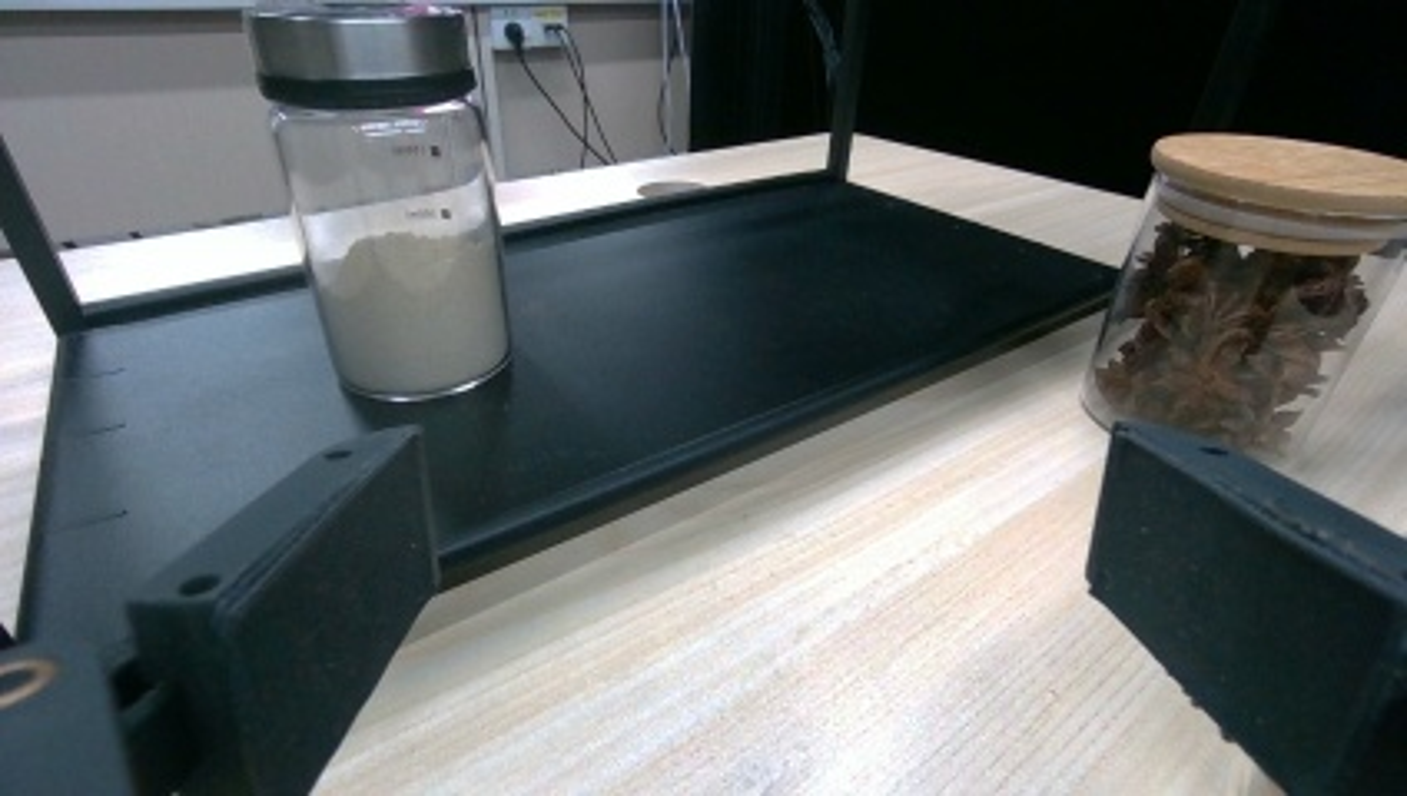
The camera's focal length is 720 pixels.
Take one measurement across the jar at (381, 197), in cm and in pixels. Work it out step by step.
Physical size ~ 5.8 cm
Edges: (292, 213), (488, 179)
Size in the image = sqrt((488 - 292)**2 + (213 - 179)**2) = 199 px
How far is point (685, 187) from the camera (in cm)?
51.6
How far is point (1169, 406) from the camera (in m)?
0.223
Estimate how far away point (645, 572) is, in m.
0.178
